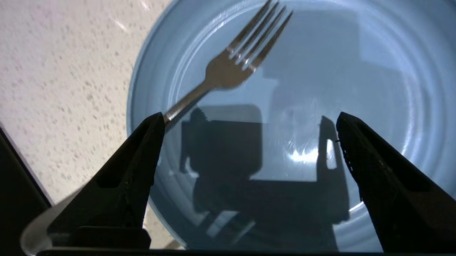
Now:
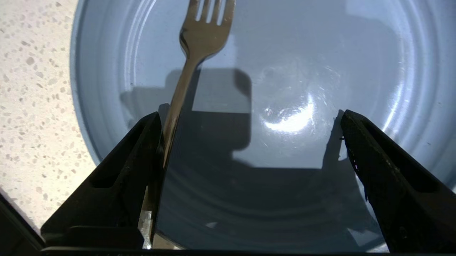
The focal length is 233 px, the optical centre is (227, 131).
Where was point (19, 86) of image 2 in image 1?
[79, 117]
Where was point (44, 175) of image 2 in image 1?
hidden
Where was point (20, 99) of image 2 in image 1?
[79, 128]
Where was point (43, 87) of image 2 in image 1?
[97, 119]
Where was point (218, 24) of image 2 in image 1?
[245, 71]
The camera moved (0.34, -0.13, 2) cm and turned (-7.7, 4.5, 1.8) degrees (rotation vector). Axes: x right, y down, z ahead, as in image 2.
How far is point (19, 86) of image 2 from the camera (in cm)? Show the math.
Match in image 1: (79, 117)
Lens distortion: small
With the camera's turn undone = (79, 117) rotated by (7.7, -4.5, -1.8) degrees = (48, 89)
Parallax in x = 48 - 19 = 29 px
Pixels from centre = 48 - 227 = -179 px
Depth = (focal length × move right - pixels from centre × move ahead) / parallax = (233 × 0.34 - (-179) × 2) / 29 = (79.22 - (-358)) / 29 = 437.22 / 29 = 15.1 cm
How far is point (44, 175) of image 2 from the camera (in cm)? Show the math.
Match in image 1: hidden, so can't triangulate
Depth ≈ 15.0 cm
